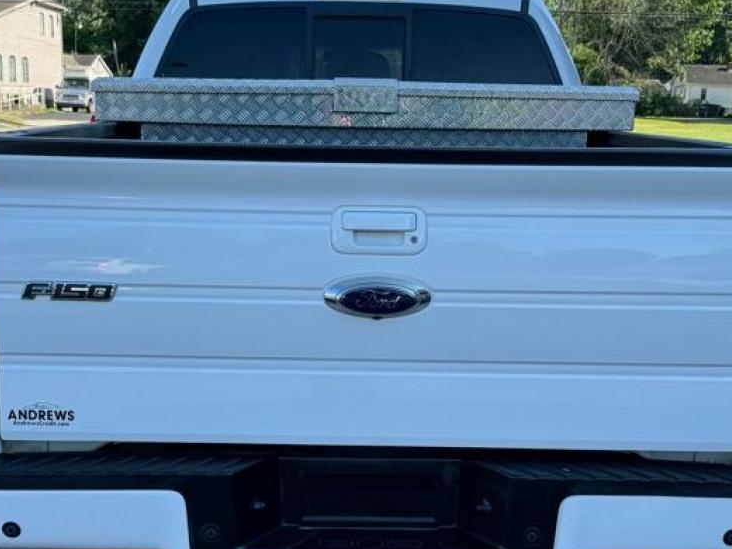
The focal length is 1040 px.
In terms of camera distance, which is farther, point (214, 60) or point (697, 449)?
point (214, 60)

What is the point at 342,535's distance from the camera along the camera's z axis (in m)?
2.74

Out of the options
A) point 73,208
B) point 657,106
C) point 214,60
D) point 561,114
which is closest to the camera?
point 73,208

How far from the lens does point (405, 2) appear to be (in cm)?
522

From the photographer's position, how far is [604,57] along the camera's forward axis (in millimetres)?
65291

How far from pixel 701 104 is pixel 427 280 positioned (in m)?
71.9

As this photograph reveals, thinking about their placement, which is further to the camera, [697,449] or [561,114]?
[561,114]

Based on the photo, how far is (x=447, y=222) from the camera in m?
2.61

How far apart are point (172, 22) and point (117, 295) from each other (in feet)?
9.63

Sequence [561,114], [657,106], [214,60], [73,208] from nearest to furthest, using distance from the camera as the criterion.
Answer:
[73,208], [561,114], [214,60], [657,106]

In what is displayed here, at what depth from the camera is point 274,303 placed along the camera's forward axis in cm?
260

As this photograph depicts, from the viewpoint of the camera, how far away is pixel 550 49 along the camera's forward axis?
5205mm

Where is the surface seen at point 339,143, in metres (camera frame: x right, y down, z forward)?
(-0.09, -0.45, 3.56)

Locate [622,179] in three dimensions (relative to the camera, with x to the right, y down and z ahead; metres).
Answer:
(0.63, -0.23, 2.60)

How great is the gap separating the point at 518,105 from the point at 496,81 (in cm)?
182

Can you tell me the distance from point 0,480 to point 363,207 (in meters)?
1.16

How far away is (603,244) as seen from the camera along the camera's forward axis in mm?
2623

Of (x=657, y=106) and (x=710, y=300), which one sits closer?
(x=710, y=300)

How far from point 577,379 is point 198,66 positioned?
10.2ft

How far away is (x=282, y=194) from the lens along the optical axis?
2583mm

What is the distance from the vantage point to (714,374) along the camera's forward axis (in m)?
2.70

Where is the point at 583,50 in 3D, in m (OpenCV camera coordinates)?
(12.45, -12.85, 60.43)

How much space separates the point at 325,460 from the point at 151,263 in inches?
27.4
